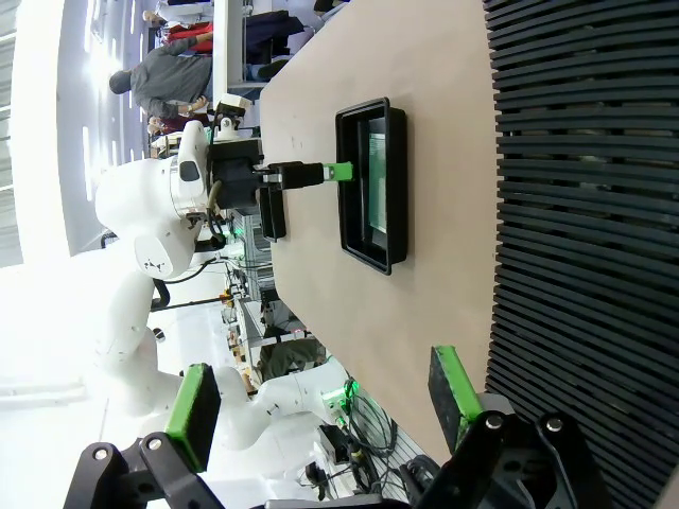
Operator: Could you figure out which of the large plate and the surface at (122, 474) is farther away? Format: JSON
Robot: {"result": null}
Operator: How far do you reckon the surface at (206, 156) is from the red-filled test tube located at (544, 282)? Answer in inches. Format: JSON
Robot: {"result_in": null}
Operator: Give the pixel coordinates of a long black ribbed rack. Format: JSON
Robot: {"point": [585, 212]}
